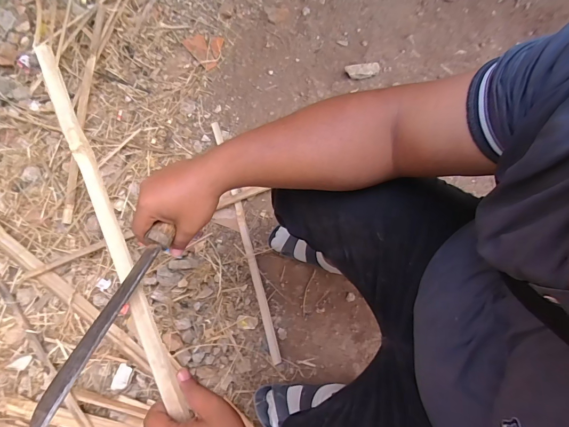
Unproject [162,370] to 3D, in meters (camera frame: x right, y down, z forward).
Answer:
(-0.138, 0.178, 0.367)

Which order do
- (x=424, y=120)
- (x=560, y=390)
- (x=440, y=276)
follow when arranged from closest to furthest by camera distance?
(x=560, y=390), (x=424, y=120), (x=440, y=276)

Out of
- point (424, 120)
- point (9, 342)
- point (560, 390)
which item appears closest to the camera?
point (560, 390)

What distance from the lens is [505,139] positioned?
0.903ft

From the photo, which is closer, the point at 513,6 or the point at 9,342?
the point at 9,342

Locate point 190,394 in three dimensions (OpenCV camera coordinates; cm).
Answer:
(-10.5, 20.0, 35.8)

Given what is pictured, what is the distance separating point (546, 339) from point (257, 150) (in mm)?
306

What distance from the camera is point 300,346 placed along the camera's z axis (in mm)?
792

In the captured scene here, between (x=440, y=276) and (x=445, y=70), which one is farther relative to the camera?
(x=445, y=70)

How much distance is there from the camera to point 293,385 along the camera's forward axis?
2.394ft

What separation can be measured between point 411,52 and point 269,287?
82.4 cm

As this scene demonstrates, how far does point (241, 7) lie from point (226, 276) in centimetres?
93.2

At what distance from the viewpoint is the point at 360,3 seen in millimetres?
1079

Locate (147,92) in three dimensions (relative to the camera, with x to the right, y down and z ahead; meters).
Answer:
(-0.436, -0.387, 1.030)

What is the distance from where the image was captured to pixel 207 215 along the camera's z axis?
1.281 ft

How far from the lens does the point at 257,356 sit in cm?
77.9

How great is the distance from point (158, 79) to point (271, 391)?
97.1cm

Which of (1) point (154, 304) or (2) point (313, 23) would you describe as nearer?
(1) point (154, 304)

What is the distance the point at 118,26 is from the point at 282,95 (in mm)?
582

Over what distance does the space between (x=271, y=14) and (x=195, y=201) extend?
97.8 centimetres

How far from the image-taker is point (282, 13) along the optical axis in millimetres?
1107

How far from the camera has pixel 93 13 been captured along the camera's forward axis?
1.060 meters

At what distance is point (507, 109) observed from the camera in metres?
0.267
